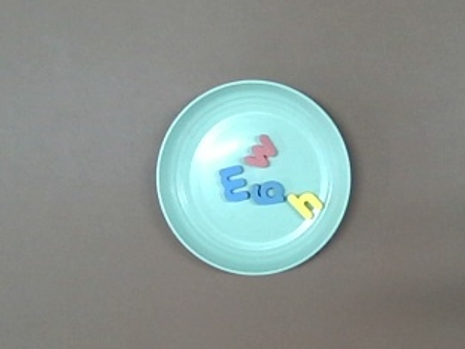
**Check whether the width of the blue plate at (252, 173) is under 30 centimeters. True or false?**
True.

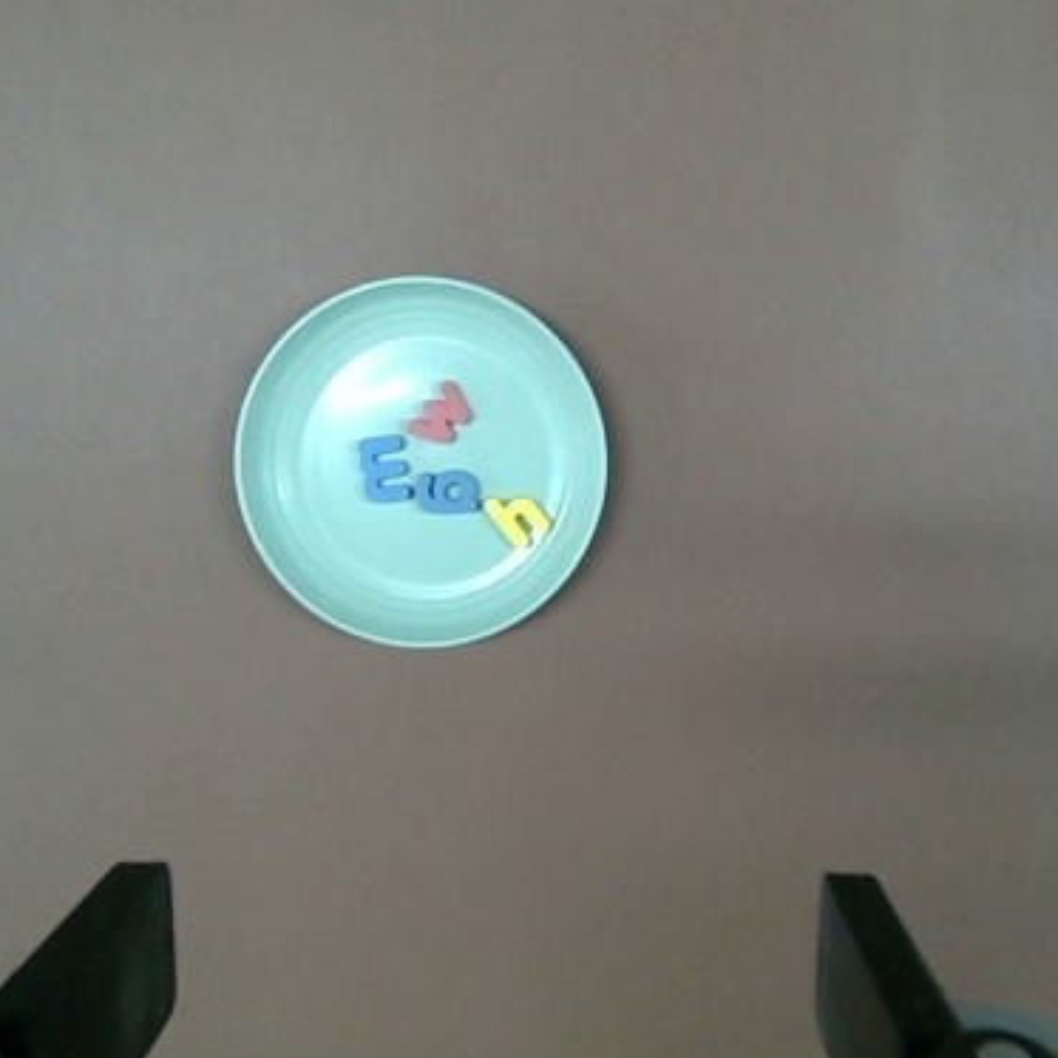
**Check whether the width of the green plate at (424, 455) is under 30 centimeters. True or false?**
True.

